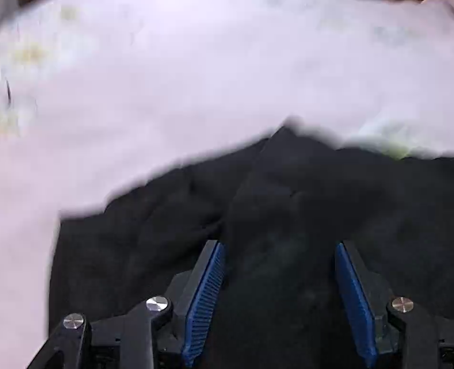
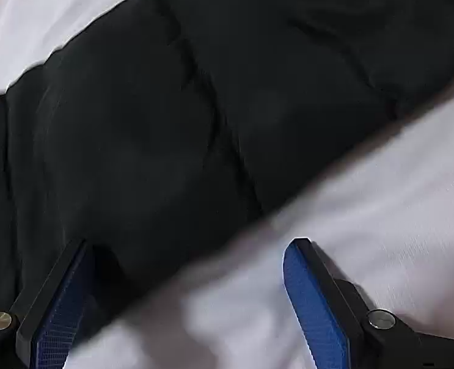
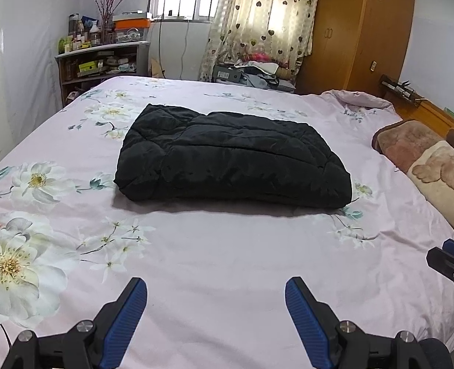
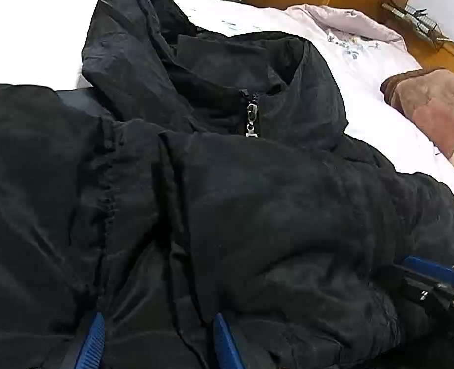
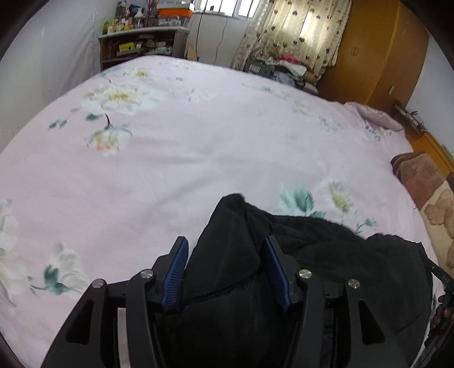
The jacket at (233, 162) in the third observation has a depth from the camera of 37.1 cm.
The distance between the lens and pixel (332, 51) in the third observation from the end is 139.5 cm.
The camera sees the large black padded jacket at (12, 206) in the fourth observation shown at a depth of 8.6 cm.
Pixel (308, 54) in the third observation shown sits 168.6 cm from the camera.
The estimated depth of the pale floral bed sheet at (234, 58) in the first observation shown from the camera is 35.3 cm.
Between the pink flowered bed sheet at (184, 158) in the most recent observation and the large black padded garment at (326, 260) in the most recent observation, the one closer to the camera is the large black padded garment.
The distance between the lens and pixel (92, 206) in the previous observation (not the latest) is 10.7 cm.
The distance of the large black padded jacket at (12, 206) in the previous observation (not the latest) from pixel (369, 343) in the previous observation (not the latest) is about 15.4 cm.
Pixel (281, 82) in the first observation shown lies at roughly 32.4 cm from the camera.
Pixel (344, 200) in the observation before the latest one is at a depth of 13.5 cm.
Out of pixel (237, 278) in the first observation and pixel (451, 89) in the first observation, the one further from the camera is pixel (451, 89) in the first observation.
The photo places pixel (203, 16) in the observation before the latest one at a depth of 62.9 cm.
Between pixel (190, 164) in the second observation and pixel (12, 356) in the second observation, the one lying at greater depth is pixel (190, 164) in the second observation.
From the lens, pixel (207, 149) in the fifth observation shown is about 26.5 cm away.
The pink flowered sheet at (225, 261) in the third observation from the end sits 30.6 cm from the camera.
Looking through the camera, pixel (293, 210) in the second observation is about 11.9 cm away.
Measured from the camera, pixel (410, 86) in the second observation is 11.1 cm away.
